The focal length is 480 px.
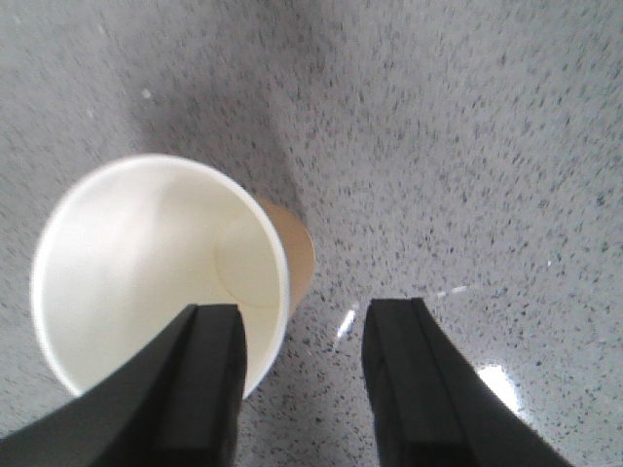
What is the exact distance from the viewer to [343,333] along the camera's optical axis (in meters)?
0.27

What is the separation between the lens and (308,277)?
0.840 feet

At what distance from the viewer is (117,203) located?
177 mm

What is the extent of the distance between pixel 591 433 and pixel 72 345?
0.804 ft

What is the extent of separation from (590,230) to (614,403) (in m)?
0.09

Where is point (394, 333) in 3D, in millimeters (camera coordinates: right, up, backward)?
(18, -24, -94)

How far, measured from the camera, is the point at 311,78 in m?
0.28

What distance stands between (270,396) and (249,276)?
7.1 cm

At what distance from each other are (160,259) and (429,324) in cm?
14.4

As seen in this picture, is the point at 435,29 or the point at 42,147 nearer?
the point at 435,29

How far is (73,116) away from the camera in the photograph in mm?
308

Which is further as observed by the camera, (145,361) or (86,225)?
(86,225)

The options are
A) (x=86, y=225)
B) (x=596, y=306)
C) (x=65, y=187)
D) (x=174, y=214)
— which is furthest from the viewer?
(x=65, y=187)

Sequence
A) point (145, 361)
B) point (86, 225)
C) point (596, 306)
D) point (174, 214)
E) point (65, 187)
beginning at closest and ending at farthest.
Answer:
point (145, 361)
point (86, 225)
point (174, 214)
point (596, 306)
point (65, 187)

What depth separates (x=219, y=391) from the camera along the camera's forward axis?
78 mm

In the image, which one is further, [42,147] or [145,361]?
[42,147]

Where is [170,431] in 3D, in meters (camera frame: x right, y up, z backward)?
(-0.019, -0.032, -0.070)

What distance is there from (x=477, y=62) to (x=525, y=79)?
2.6 centimetres

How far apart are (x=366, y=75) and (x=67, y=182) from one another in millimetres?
197

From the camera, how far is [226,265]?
0.880 ft

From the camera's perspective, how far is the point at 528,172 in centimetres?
25.1

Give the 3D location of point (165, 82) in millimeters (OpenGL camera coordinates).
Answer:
(-82, 80, -295)

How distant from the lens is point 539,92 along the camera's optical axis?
250 millimetres
